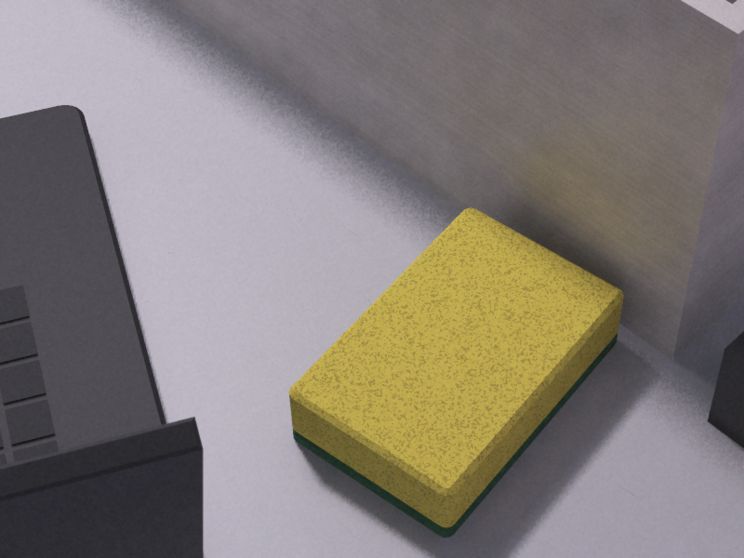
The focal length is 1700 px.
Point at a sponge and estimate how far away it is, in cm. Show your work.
Pixel: (456, 369)
Opposite edges: (356, 480), (550, 251)
Size in pixels = √((550 − 356)² + (480 − 251)²) = 300 px
True size ≈ 11.5 cm
Depth = focal length × true size ÷ size in pixels = 1700 × 11.5 ÷ 300 = 65.2 cm
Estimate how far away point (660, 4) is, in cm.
53.9
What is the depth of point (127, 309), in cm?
65.9
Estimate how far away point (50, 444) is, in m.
0.619
